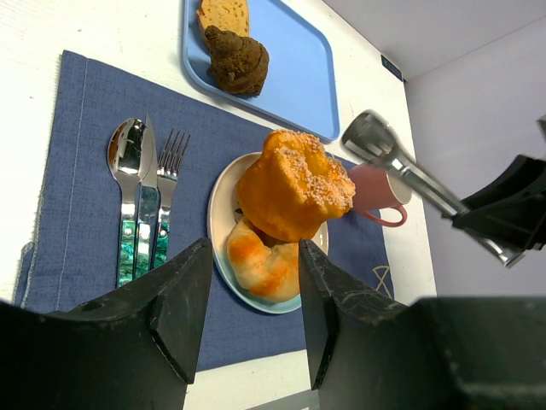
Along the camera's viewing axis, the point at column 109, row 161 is 12.2 in out.
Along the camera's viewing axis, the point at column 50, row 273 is 10.4 in out.
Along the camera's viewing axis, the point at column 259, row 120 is 18.7 in out.
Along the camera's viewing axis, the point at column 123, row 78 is 13.4 in out.
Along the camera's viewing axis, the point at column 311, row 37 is 24.2 in out.
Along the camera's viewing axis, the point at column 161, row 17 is 15.5 in out.
